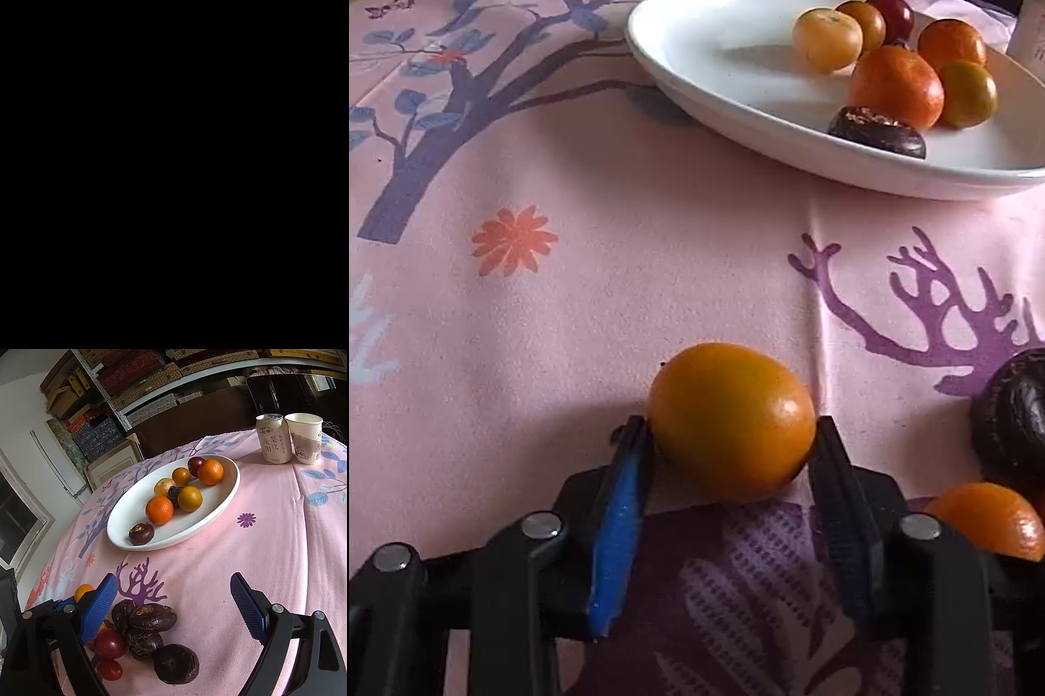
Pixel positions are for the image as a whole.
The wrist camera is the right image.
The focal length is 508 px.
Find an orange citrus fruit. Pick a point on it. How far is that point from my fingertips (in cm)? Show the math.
Where the fingertips would meet: pixel (727, 438), depth ≈ 13.1 cm
Orange citrus fruit: pixel (733, 420), depth ≈ 10.2 cm
Forward = object depth - fingertip depth = 10.2 - 13.1 = -2.9 cm
Right of the fingertips ≈ 0.1 cm
Down from the fingertips ≈ -1.2 cm
Straight-line distance = sqrt(forward^2 + right^2 + down^2) = sqrt((-2.9)^2 + 0.1^2 + (-1.2)^2) = 3.1 cm
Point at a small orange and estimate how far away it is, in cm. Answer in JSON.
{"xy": [988, 519], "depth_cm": 9.3}
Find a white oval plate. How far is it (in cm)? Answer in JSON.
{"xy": [704, 37], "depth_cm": 27.4}
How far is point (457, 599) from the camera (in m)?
0.06
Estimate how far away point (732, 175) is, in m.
0.20
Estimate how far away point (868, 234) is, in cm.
18.9
